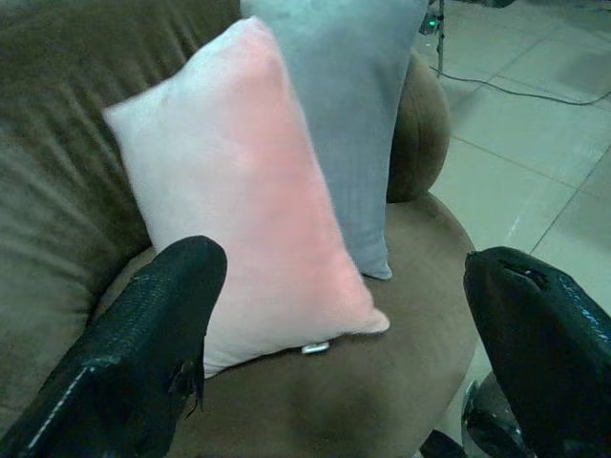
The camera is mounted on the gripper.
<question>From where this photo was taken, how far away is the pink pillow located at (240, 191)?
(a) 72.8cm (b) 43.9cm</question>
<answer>b</answer>
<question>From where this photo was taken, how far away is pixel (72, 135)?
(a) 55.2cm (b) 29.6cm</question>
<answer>a</answer>
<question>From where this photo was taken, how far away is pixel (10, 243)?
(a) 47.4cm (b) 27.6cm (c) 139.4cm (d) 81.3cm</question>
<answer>a</answer>
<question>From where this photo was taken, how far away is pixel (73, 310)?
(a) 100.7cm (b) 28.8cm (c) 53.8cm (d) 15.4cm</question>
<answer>c</answer>
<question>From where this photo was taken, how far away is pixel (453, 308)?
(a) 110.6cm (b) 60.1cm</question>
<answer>b</answer>
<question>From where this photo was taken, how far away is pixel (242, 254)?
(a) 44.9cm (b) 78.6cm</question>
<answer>a</answer>
